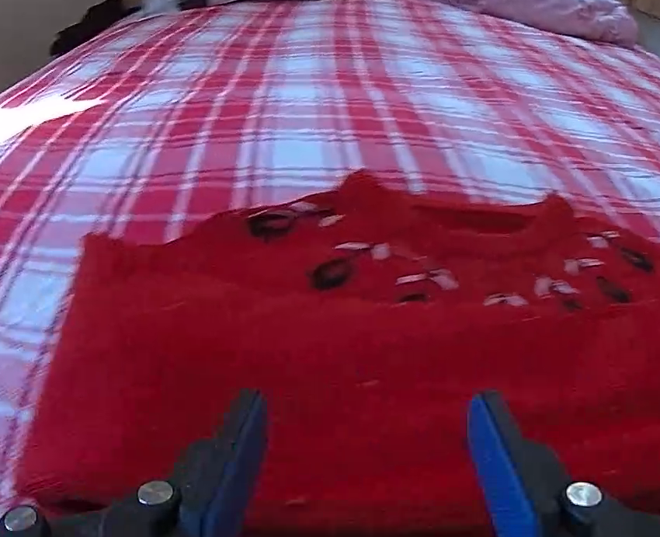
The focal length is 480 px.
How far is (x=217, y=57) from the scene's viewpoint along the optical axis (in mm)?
640

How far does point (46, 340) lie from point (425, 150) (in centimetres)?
31.9

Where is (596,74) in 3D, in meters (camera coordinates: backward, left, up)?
(-0.727, -0.485, 0.361)

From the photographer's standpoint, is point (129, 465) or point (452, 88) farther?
point (452, 88)

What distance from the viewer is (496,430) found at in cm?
9.3

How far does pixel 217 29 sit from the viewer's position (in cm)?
79.2

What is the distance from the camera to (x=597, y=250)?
0.923 feet

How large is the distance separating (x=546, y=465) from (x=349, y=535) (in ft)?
0.27

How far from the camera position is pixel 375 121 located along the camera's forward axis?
17.24 inches

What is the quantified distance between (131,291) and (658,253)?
1.111ft

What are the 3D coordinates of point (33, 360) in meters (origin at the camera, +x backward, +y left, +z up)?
(-0.208, 0.154, -0.046)

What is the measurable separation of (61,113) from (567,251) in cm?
52.7

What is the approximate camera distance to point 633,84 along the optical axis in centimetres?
72.8

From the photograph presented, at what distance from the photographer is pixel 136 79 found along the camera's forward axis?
0.56m

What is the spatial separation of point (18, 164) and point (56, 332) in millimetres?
241

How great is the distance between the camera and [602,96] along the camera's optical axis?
612mm

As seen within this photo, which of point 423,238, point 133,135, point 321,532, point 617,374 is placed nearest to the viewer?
point 321,532

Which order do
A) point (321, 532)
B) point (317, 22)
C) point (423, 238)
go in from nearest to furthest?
point (321, 532) → point (423, 238) → point (317, 22)

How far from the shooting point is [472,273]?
25.8 cm

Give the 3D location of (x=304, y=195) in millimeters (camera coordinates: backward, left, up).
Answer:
(-321, 17, 49)

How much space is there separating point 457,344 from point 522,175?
0.23 m

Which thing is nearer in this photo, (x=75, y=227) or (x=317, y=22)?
(x=75, y=227)

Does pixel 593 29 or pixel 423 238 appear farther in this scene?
pixel 593 29
